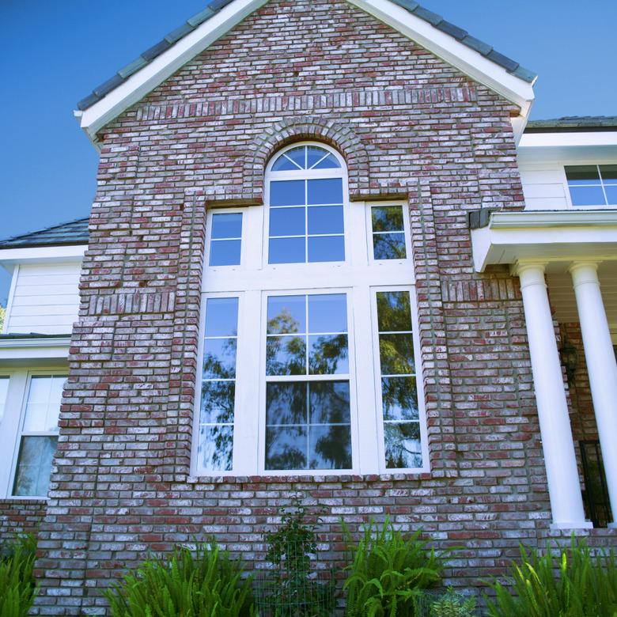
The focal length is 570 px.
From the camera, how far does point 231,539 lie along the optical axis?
4852 millimetres

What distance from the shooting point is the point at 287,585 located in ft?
13.9

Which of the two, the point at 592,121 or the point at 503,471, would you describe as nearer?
the point at 503,471

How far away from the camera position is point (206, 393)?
5527 millimetres

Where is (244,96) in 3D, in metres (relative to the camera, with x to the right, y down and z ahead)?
(-0.75, -2.46, 6.59)

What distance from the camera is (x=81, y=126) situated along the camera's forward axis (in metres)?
6.48

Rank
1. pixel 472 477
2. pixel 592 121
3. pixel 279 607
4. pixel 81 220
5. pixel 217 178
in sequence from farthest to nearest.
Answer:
1. pixel 81 220
2. pixel 592 121
3. pixel 217 178
4. pixel 472 477
5. pixel 279 607

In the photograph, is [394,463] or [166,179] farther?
[166,179]

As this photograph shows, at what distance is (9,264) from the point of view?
9.55 metres

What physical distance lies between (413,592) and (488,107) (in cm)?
501

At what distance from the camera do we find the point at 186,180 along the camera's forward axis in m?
6.25

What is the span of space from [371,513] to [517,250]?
2.68m

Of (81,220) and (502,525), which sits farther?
(81,220)

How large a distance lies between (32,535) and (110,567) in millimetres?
1551

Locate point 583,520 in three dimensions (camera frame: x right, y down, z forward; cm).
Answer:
(222, 171, 459)

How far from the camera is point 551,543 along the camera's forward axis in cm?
458

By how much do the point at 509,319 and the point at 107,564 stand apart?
13.9ft

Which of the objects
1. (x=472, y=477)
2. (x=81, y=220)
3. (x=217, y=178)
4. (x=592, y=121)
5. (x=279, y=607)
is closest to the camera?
(x=279, y=607)

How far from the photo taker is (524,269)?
5.36 meters

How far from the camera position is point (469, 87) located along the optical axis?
644cm

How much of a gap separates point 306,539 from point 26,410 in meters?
5.11

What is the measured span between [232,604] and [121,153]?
15.9 ft

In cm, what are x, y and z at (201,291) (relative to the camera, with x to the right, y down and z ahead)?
(-111, -18, 587)
